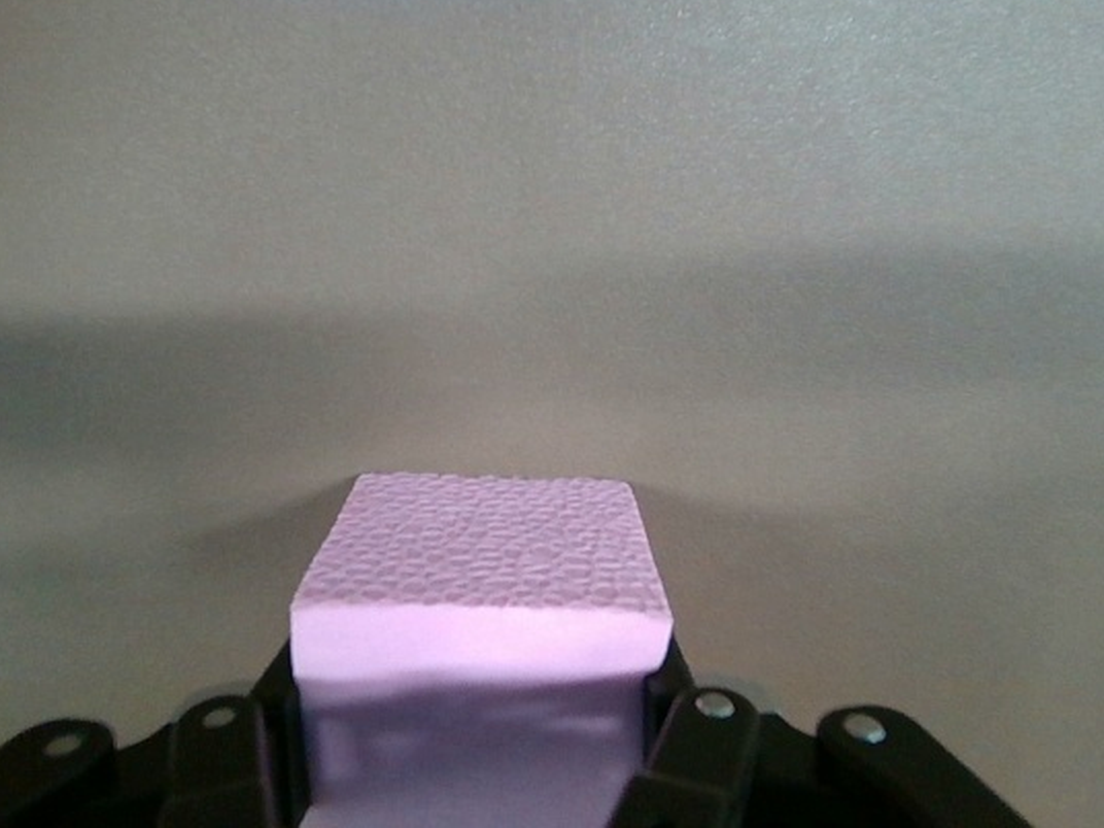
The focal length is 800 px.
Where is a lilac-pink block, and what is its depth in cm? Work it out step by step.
Position in the image: (483, 623)
Edge pixels: (293, 650), (664, 650)
Span in the image = 664 - 293 = 371 px
Physical span ~ 5.7 cm
Depth = focal length * physical span / span in the image = 800 * 5.7 / 371 = 12.3 cm
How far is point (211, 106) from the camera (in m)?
0.16
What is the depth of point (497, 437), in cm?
17.9
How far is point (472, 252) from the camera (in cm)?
17.2
